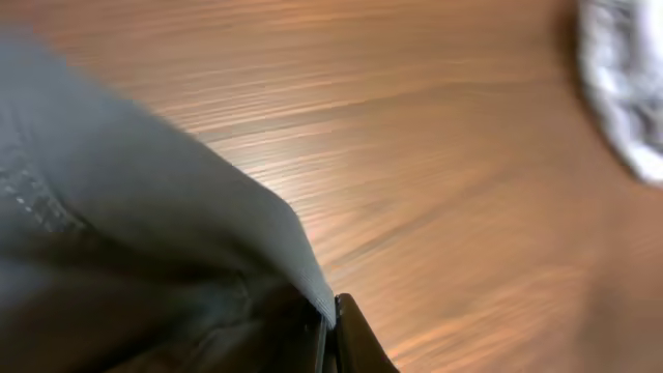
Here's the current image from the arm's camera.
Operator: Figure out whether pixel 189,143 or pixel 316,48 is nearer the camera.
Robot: Pixel 189,143
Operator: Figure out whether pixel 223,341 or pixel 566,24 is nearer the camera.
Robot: Pixel 223,341
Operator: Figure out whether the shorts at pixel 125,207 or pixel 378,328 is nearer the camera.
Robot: The shorts at pixel 125,207
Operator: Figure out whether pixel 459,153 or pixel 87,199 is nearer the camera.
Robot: Pixel 87,199
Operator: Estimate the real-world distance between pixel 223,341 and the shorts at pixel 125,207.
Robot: 11.6 cm
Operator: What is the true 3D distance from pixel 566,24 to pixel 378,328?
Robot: 47.1 cm
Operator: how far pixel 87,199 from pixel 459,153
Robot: 32.3 cm
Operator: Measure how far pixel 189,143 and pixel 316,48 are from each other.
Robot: 14.2 cm
